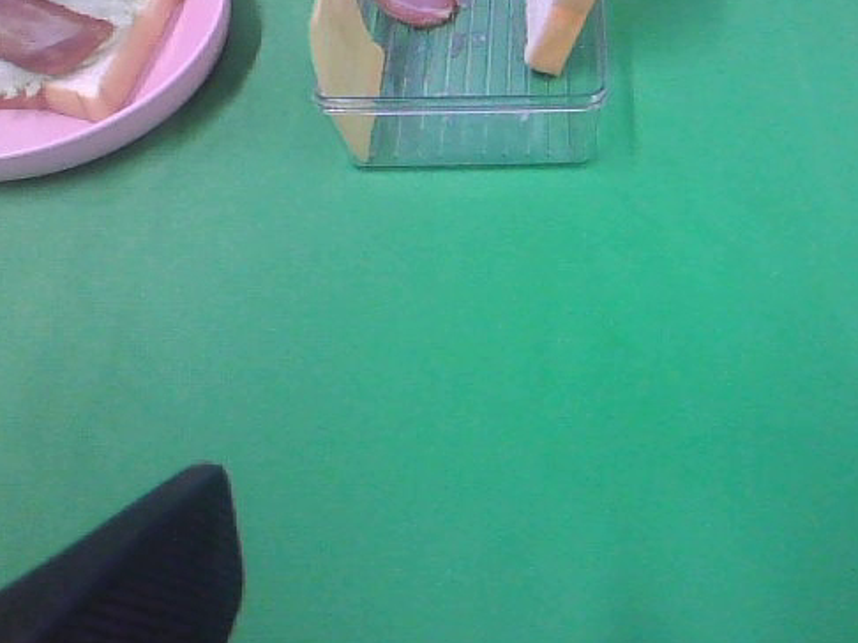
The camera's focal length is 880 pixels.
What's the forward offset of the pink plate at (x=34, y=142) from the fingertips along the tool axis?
33.9 centimetres
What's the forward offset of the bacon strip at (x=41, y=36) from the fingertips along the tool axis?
36.7 centimetres
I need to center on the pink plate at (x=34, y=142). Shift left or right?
Left
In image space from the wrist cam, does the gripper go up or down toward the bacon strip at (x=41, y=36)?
Up
